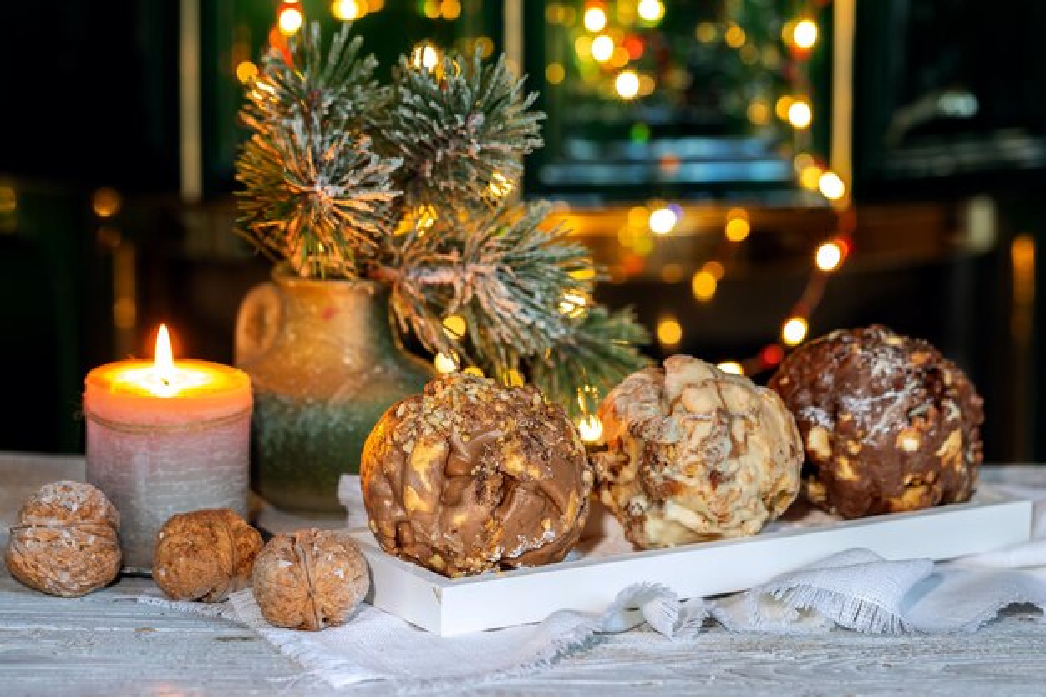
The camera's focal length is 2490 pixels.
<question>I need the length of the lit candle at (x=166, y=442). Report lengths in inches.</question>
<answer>3.5 in</answer>
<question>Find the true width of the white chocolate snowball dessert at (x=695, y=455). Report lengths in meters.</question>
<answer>0.075 m</answer>
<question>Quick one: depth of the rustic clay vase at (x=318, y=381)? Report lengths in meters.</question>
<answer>0.980 m</answer>
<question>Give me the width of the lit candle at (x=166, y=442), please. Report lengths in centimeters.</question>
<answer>6.1 cm</answer>
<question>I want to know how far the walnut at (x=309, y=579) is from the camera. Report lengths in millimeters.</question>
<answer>844 mm</answer>
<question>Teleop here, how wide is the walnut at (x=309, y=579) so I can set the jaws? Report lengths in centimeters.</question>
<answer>3.9 cm</answer>
